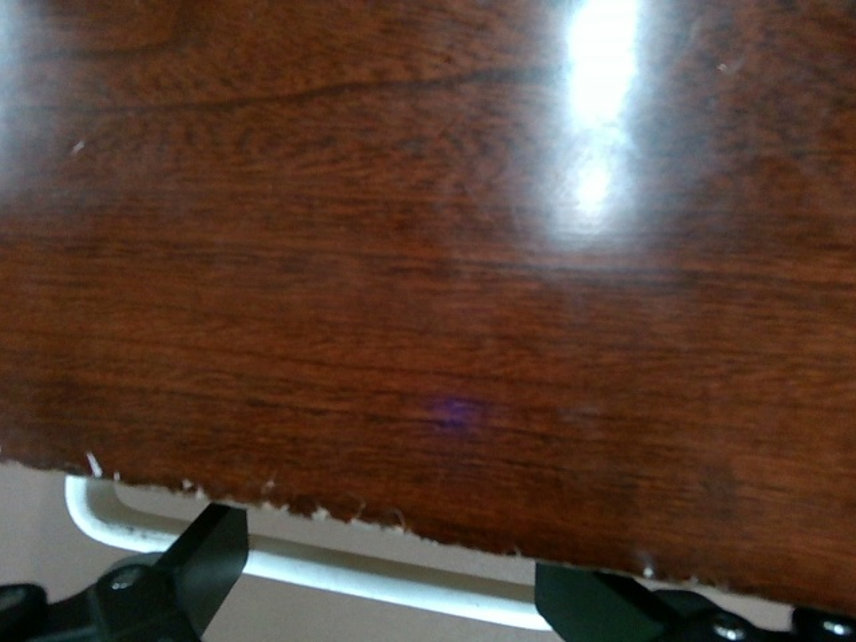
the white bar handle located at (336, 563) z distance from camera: 15.3 centimetres
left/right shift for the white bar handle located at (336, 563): 1.8 centimetres left
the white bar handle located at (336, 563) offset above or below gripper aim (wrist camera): 0.7 centimetres down
